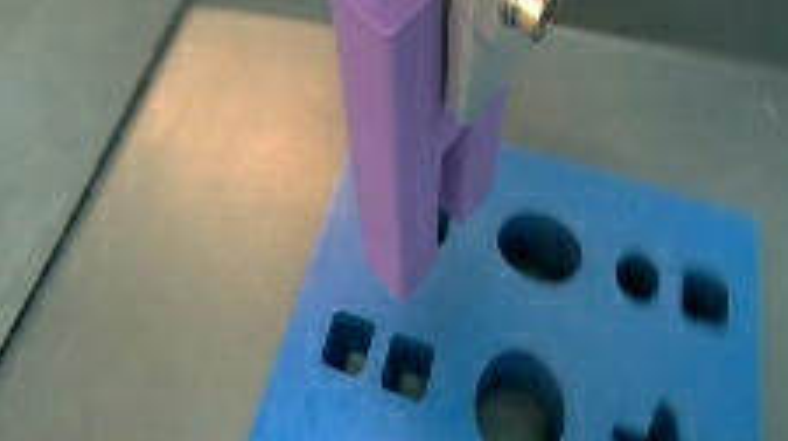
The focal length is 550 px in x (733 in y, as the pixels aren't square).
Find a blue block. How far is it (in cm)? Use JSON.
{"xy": [600, 302], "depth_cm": 27.9}
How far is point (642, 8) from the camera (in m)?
0.396
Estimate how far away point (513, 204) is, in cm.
30.7
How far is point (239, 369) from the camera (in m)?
0.331
